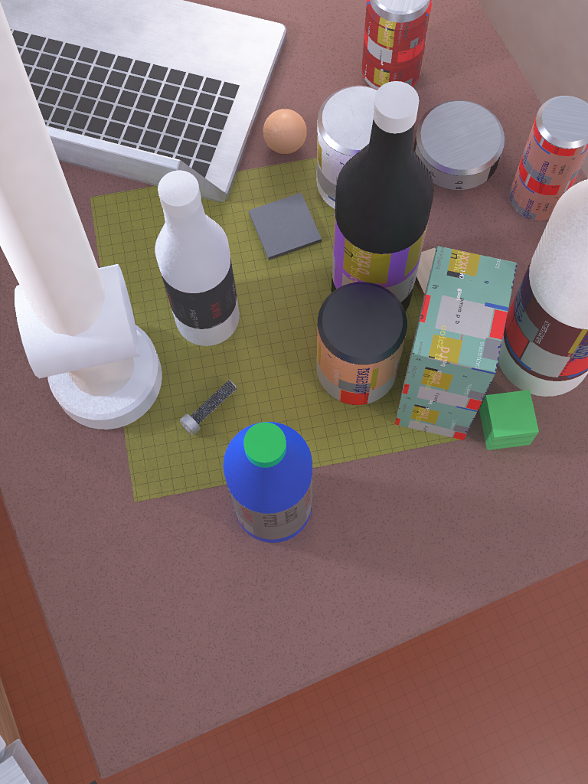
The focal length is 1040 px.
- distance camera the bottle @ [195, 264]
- roughly 82.6 cm
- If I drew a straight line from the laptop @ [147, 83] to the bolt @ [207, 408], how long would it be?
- roughly 35.3 cm
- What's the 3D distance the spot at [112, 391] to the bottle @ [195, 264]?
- roughly 15.6 cm
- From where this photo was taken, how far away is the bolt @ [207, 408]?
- roughly 93.4 cm
